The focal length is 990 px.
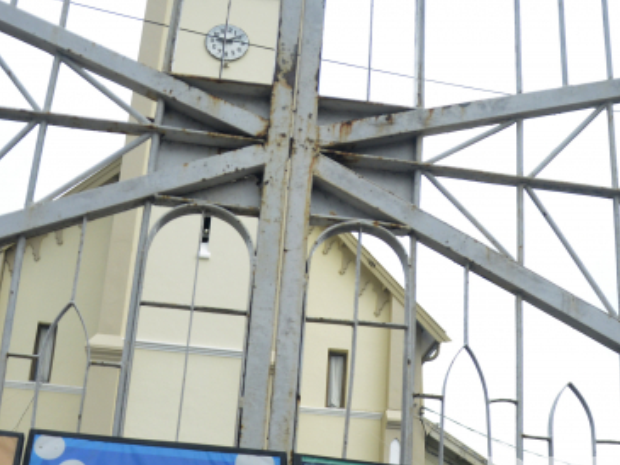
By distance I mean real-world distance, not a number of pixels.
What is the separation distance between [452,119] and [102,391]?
13636mm

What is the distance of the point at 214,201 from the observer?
4.32 m

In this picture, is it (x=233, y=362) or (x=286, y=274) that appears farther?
(x=233, y=362)

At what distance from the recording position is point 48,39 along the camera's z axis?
4374mm

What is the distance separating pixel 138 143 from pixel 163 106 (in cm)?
20

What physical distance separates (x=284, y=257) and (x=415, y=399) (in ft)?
2.69

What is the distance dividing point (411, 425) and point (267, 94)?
1.60 meters

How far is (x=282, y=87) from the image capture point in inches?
174

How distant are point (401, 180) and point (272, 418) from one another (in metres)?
1.27

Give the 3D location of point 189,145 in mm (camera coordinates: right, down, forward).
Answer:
(-527, -385, 4462)

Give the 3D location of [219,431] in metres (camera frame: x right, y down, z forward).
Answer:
(-1.43, 3.20, 15.99)

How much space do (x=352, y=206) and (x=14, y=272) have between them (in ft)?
4.67

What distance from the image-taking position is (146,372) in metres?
17.4

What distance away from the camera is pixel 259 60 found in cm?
2035

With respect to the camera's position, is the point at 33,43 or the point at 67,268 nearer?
the point at 33,43

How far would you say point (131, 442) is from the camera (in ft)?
11.1

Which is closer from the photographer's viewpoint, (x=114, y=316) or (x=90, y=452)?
(x=90, y=452)

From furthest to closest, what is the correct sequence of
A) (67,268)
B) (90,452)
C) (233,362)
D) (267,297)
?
(67,268), (233,362), (267,297), (90,452)

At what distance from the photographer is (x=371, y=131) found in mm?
4424

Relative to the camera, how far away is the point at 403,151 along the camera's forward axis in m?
4.57

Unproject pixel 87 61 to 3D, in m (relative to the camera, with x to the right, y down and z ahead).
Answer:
(-0.95, -0.73, 4.39)

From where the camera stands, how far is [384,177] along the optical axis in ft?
14.8

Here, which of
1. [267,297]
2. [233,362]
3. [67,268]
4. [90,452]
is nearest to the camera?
[90,452]
